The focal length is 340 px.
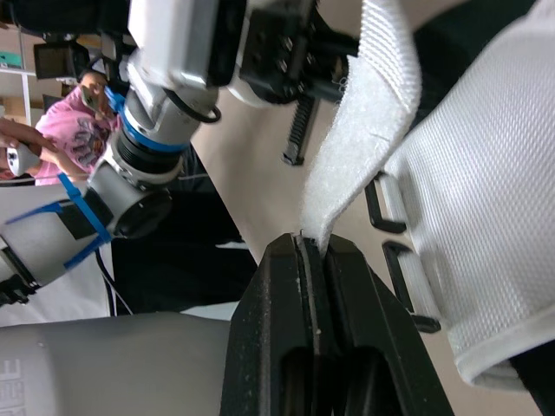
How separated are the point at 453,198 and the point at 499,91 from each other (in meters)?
0.047

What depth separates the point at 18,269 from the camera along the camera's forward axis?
10.65 inches

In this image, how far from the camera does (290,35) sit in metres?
0.155

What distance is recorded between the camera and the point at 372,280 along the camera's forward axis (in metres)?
0.069

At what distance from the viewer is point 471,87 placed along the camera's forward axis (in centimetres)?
14.8

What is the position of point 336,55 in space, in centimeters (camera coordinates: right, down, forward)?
(3.0, -7.8, 17.3)

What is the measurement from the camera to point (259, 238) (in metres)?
0.303

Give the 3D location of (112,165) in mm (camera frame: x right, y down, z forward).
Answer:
(-150, -39, 304)

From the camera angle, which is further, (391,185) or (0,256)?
(0,256)

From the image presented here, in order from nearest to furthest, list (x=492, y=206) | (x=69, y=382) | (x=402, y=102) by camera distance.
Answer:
(x=402, y=102) < (x=492, y=206) < (x=69, y=382)

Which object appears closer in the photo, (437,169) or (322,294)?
(322,294)

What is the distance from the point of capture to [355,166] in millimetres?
70

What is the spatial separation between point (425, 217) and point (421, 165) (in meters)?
0.026

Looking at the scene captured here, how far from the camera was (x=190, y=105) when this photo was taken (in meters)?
0.248

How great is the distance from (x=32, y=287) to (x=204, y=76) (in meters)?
0.259

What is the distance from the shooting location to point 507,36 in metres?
0.137

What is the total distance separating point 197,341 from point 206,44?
0.249 meters
